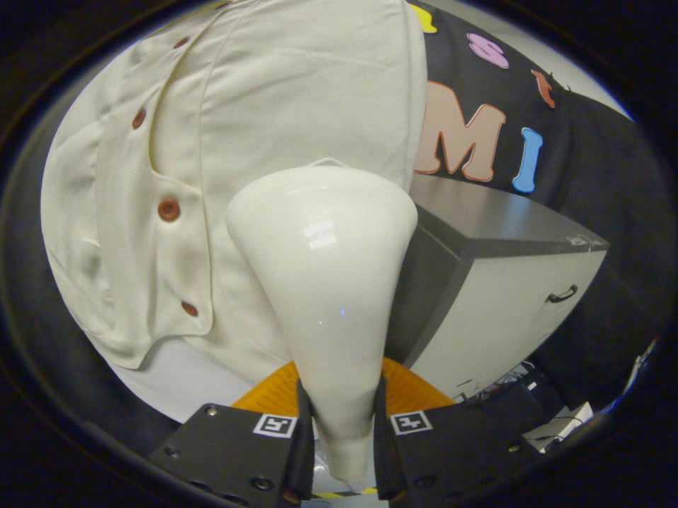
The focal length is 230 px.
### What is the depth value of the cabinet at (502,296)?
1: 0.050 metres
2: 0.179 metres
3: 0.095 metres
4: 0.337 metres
2

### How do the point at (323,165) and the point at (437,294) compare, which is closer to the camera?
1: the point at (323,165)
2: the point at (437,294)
1

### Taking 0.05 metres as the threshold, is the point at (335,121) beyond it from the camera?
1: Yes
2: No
1

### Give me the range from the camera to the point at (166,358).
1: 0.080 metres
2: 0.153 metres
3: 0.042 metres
2

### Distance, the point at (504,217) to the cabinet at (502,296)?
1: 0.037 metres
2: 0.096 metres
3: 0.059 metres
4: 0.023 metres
2

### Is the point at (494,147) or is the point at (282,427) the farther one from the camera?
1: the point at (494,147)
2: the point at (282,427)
1

